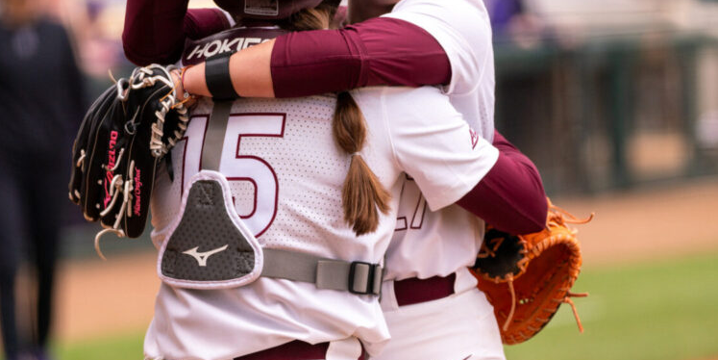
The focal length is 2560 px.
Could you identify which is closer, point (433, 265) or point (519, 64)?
point (433, 265)

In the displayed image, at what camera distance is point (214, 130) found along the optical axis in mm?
4192

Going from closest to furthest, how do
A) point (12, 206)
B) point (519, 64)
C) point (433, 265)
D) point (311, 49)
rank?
point (311, 49) < point (433, 265) < point (12, 206) < point (519, 64)

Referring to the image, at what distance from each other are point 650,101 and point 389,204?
2340cm

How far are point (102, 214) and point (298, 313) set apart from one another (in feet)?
1.56

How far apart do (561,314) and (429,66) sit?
12.4 metres

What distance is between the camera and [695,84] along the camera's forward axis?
28343 mm

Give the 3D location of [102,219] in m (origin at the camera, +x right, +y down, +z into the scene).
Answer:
(-0.44, 0.07, 4.42)

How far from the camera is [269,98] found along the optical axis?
4.19m

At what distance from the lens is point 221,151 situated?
415 centimetres

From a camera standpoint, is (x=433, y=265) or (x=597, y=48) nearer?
(x=433, y=265)

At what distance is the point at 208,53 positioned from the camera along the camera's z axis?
4354mm

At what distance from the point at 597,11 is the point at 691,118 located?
9.77 metres

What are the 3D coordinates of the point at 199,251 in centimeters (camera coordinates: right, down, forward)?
(-26, 12, 414)

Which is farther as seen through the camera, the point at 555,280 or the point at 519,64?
the point at 519,64

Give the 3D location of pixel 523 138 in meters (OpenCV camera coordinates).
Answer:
(1.59, -0.40, 24.78)

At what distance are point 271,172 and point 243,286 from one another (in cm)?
19

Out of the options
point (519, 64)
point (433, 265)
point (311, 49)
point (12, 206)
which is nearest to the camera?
point (311, 49)

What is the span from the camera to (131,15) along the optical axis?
14.5ft

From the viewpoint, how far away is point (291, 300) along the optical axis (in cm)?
406

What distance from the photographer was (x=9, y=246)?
40.4 feet

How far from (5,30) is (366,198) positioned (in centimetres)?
907

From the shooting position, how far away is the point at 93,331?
15641 mm
